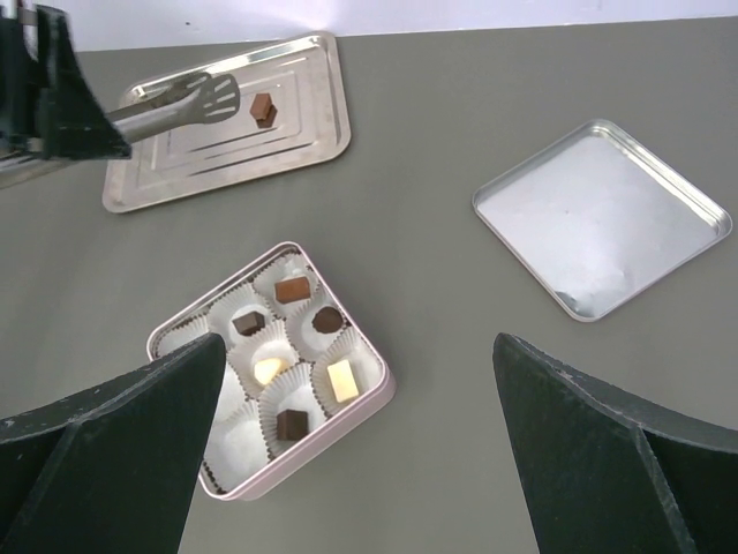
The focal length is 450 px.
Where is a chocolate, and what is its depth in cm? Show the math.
Location: (291, 421)
Edge pixels: (277, 425), (307, 425)
Size in the image = 307 - 277 = 30 px
Physical size ≈ 2.7 cm
Distance from the camera = focal length * physical size / size in the image = 450 * 2.7 / 30 = 40.5 cm
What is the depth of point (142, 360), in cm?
49.4
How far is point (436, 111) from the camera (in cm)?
57.2
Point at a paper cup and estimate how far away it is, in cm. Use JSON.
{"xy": [291, 391], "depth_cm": 42.9}
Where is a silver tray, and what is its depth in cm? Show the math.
Location: (597, 218)
Edge pixels: (524, 264), (670, 168)
Size in the image = sqrt((670 - 524)^2 + (264 - 168)^2) = 175 px
Physical size ≈ 18.4 cm
Distance from the camera = focal length * physical size / size in the image = 450 * 18.4 / 175 = 47.3 cm
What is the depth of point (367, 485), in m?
0.395
